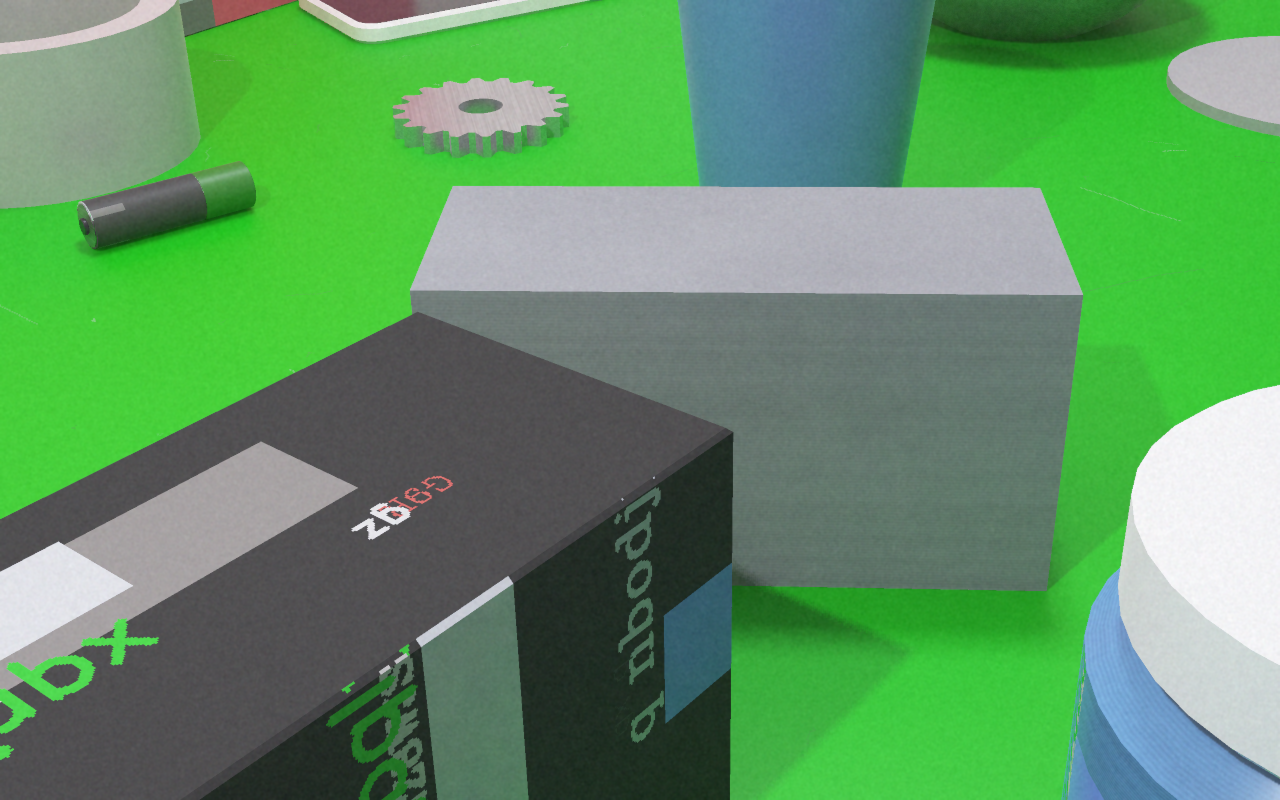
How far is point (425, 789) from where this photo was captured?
203 mm

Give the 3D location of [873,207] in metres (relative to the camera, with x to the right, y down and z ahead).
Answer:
(0.047, -0.038, 0.328)

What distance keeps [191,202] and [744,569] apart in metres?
0.238

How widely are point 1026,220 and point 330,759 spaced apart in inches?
7.46

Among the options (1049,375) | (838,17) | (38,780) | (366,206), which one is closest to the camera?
(38,780)

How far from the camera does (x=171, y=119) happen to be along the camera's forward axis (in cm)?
52.8

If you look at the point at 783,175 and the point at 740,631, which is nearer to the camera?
the point at 740,631

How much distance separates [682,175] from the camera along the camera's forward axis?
1.700 feet

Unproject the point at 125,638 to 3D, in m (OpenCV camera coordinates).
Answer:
(-0.061, 0.028, 0.196)

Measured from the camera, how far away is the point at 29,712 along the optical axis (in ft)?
0.604

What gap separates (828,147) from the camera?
43.0 centimetres

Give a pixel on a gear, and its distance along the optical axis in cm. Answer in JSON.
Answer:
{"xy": [481, 117], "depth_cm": 54.7}

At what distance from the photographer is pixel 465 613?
0.200m

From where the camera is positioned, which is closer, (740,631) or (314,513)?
(314,513)

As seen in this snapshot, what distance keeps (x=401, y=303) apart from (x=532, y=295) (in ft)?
0.494

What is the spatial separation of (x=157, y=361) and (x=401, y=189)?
0.399 feet

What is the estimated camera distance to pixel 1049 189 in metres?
0.502

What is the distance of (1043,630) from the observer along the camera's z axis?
31.3 cm
